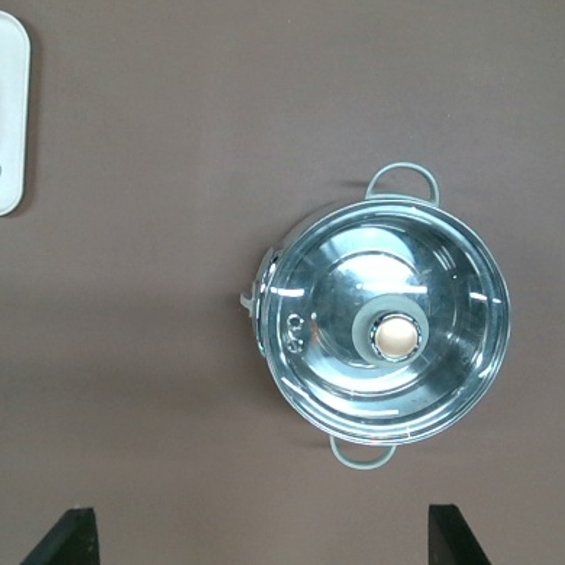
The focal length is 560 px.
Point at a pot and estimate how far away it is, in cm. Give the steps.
Location: (378, 303)
Edges: (314, 214), (452, 423)
Size in the image = √((452 - 314)² + (423 - 214)²) = 250 px
Real size ≈ 24.6 cm
Distance from the camera = focal length · real size / size in the image = 560 · 24.6 / 250 = 55.1 cm
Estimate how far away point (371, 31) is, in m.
0.624
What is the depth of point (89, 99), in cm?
62.6
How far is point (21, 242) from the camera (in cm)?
64.6
